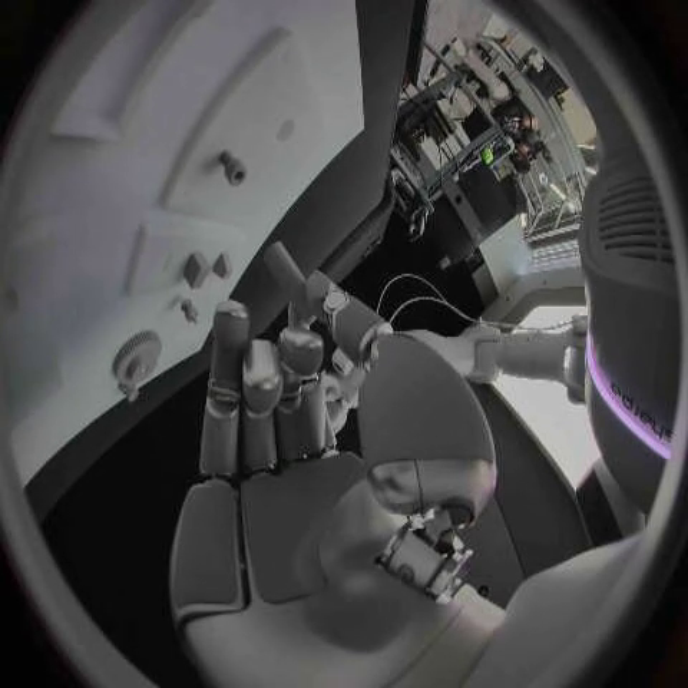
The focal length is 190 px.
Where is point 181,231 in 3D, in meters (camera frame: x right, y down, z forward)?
(-0.120, -0.068, 0.108)

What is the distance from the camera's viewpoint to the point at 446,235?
3.143 ft

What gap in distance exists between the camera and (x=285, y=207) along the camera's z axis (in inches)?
8.29

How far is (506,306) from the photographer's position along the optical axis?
2.507m

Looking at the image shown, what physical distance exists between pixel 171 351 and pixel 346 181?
34.2cm

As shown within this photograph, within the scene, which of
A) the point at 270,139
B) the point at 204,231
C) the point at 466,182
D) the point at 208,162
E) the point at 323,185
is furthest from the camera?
the point at 466,182

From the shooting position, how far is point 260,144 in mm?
105

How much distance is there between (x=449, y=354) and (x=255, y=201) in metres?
0.411

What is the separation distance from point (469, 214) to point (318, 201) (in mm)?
986

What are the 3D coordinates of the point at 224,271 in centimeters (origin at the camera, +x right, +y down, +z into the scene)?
(-11.8, -5.8, 17.2)

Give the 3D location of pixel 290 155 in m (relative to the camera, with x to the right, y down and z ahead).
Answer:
(-0.044, -0.136, 0.140)

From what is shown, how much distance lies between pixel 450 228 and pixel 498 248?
9.026 feet

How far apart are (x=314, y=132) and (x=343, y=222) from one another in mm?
334

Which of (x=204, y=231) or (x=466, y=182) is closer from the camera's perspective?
(x=204, y=231)

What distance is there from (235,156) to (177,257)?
8.2 cm

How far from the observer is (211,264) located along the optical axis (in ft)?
0.560

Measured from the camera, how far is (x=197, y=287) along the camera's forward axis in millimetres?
142

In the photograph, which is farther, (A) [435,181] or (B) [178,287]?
(A) [435,181]

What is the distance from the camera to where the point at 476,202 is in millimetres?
773

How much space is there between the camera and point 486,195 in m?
0.726

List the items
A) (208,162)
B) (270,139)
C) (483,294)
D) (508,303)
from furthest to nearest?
(483,294) → (508,303) → (270,139) → (208,162)

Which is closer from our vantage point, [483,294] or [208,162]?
[208,162]

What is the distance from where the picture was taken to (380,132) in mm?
212
